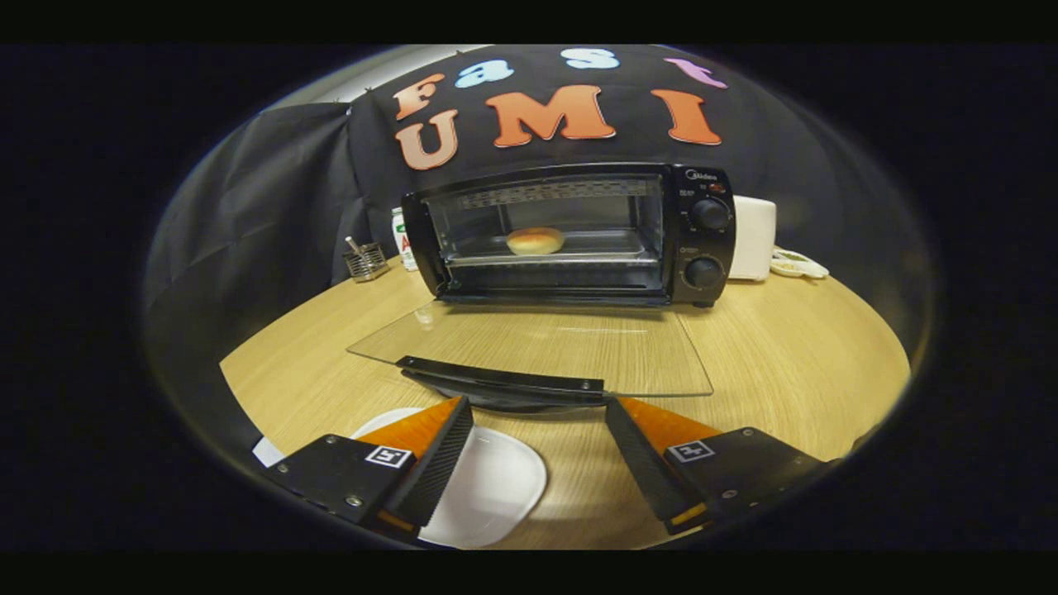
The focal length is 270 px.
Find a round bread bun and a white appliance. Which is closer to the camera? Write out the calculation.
Round bread bun: pixel (536, 240), depth ≈ 29.9 cm
White appliance: pixel (752, 237), depth ≈ 27.0 cm
Compare the depths: 27.0 < 29.9
Closer: white appliance
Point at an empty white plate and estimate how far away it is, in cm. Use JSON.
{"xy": [488, 488], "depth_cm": 11.6}
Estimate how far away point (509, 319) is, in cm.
30.2
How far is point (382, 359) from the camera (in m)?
0.25
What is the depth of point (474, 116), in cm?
63.3
